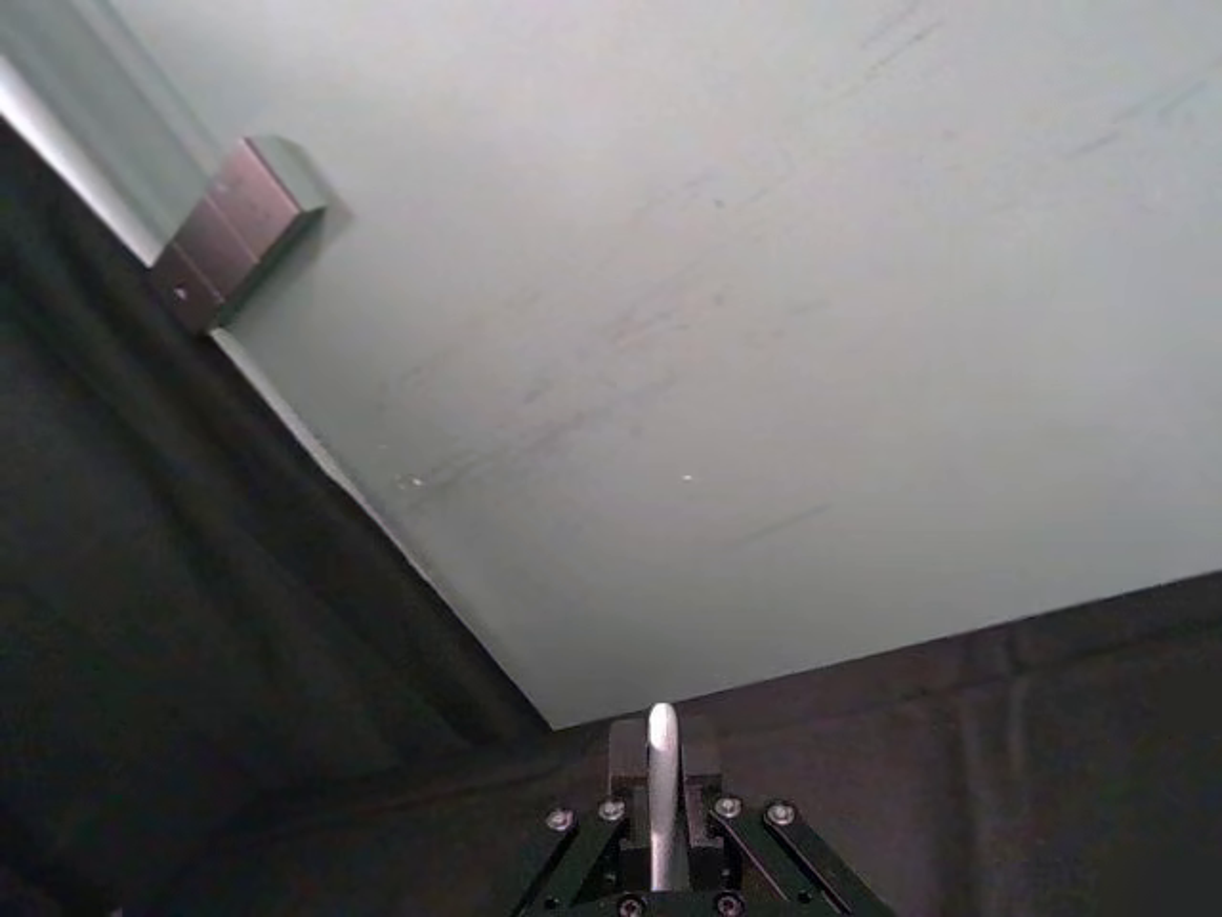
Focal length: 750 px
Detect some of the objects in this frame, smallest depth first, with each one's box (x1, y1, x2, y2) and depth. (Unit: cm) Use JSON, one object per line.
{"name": "brown metal block", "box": [151, 138, 325, 332], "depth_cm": 75.4}
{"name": "black curtain", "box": [0, 124, 546, 906], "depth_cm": 87.2}

